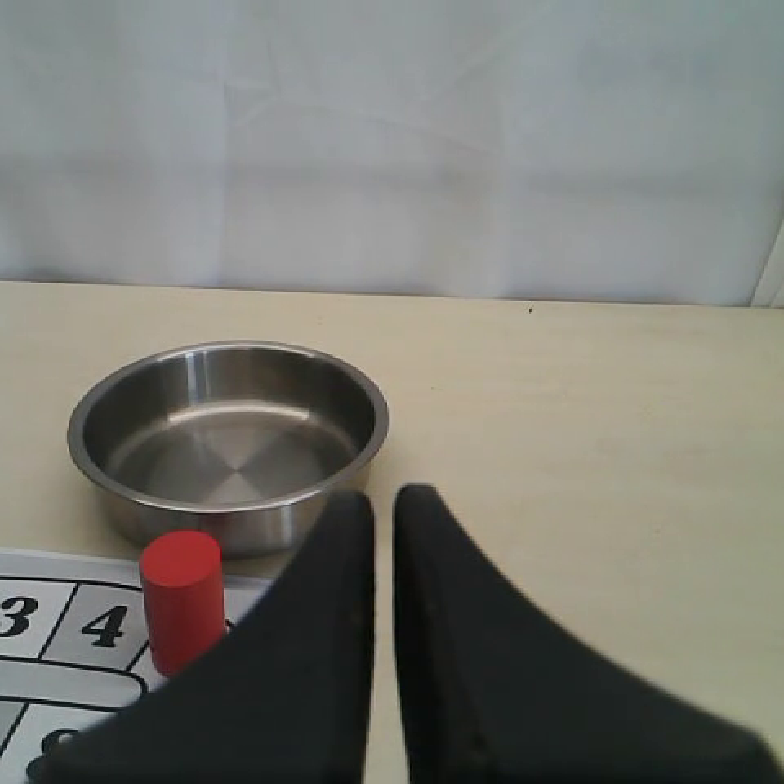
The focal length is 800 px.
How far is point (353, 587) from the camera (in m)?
0.085
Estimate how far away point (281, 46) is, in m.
0.622
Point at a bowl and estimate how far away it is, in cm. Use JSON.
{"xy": [229, 438], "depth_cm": 51.2}
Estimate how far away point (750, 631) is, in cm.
38.7
